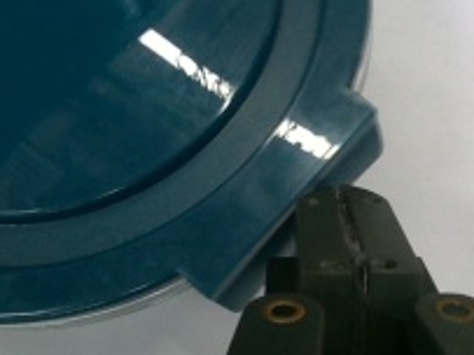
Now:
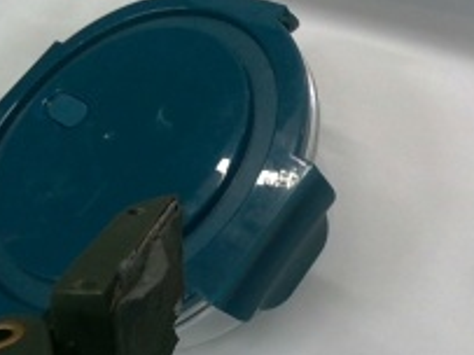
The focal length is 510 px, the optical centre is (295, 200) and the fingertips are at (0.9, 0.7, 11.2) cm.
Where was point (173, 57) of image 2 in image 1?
out of view
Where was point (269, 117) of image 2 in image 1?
[308, 15]
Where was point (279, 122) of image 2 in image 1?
[324, 28]
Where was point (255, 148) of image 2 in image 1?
[283, 60]
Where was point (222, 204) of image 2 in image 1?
[226, 136]
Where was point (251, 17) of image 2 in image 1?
out of view
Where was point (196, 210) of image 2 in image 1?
[189, 142]
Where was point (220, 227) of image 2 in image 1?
[225, 177]
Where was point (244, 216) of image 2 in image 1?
[262, 167]
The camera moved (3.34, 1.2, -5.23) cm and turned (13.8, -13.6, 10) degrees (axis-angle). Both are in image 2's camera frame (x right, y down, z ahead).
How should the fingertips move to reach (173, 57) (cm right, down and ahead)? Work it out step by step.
In image 1: out of view, so can't triangulate
Estimated depth ≈ 19.2 cm
Right of the camera = (x - centre x) · depth / focal length = (173 - 295) · 19.2 / 510 = -4.6 cm
Down from the camera = (y - centre y) · depth / focal length = (57 - 200) · 19.2 / 510 = -5.4 cm
Offset = (right, down, depth) - fingertips = (-4.6, -5.4, 19.2) - (0.9, 0.7, 11.2) = (-5.5, -6.1, 8.0) cm
If I closed now, would that point be between the fingertips? no
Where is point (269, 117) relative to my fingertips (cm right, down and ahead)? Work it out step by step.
In image 1: (308, 15)
Lens distortion: small
With the camera's turn undone = (308, 15) rotated by (-13.8, 13.6, -10) degrees = (406, 132)
Disparity in x = 406 - 269 = 137 px
Pixels from centre = 406 - 295 = 111 px
Depth = (focal length · move right - pixels from centre · move ahead) / disparity = (510 · 3.34 - 111 · (-5.23)) / 137 = (1703.4 - (-580.53)) / 137 = 2283.93 / 137 = 16.7 cm
Right of the camera = (x - centre x) · depth / focal length = (269 - 295) · 16.7 / 510 = -0.9 cm
Down from the camera = (y - centre y) · depth / focal length = (117 - 200) · 16.7 / 510 = -2.7 cm
Offset = (right, down, depth) - fingertips = (-0.9, -2.7, 16.7) - (0.9, 0.7, 11.2) = (-1.8, -3.4, 5.5) cm
If I closed now, would that point be between the fingertips? no
